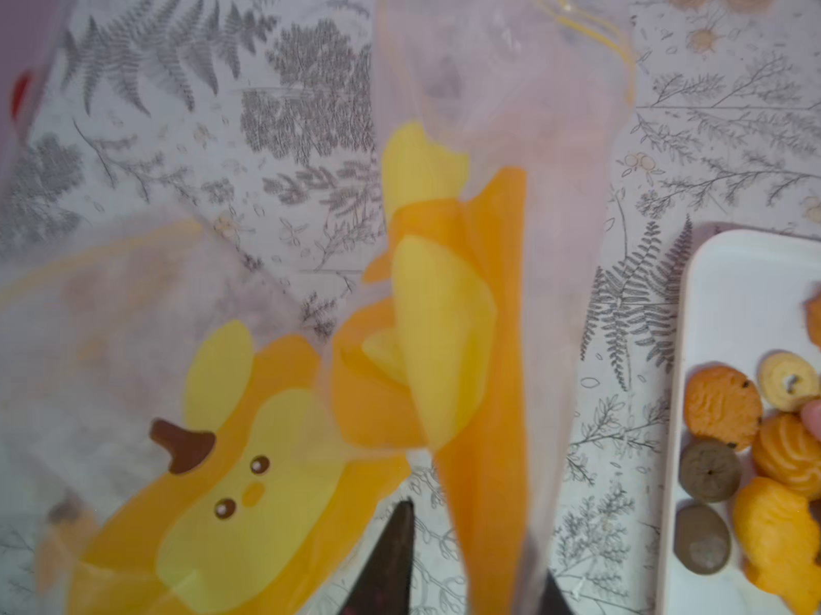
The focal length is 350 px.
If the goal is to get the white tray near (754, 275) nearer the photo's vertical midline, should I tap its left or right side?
right
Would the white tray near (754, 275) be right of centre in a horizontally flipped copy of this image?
no
